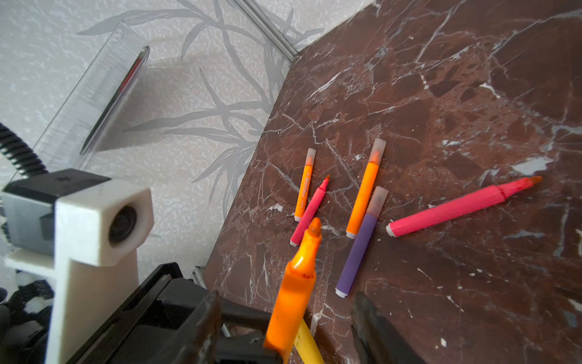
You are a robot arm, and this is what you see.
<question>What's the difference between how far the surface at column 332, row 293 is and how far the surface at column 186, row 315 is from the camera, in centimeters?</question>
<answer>approximately 13.3 centimeters</answer>
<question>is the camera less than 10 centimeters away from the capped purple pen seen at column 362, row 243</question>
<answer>no</answer>
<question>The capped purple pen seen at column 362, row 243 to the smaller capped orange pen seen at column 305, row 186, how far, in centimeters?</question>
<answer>approximately 14.7 centimeters</answer>
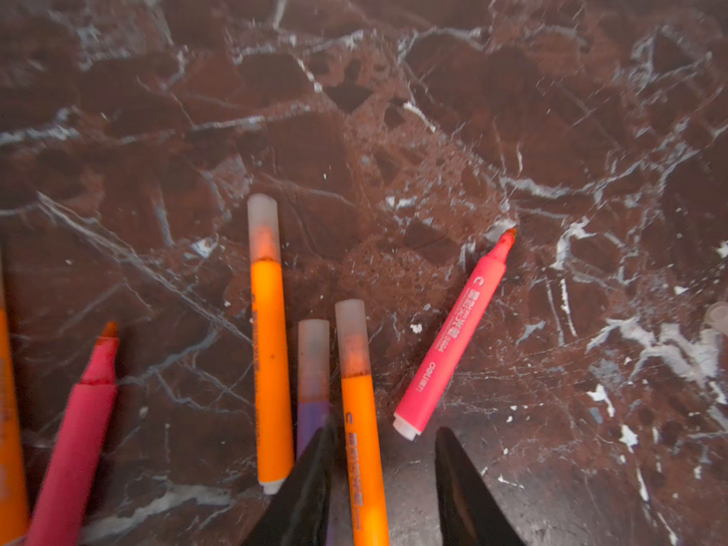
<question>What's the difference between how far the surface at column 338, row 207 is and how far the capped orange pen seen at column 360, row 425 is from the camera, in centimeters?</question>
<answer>approximately 4.1 centimeters</answer>
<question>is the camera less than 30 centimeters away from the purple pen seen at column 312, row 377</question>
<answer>yes</answer>
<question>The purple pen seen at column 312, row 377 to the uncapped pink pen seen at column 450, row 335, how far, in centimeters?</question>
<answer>approximately 7.0 centimeters</answer>
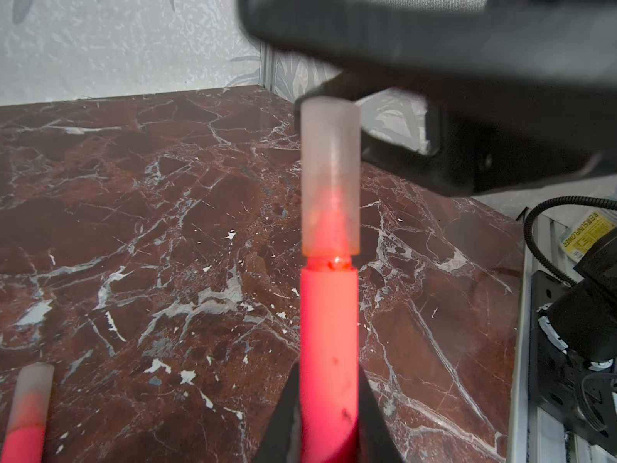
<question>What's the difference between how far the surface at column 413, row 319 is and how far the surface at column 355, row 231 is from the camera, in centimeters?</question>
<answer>approximately 20.1 centimeters</answer>
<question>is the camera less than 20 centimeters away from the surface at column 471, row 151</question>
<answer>yes</answer>
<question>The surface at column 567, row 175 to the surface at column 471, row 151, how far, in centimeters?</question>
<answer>approximately 4.5 centimeters</answer>
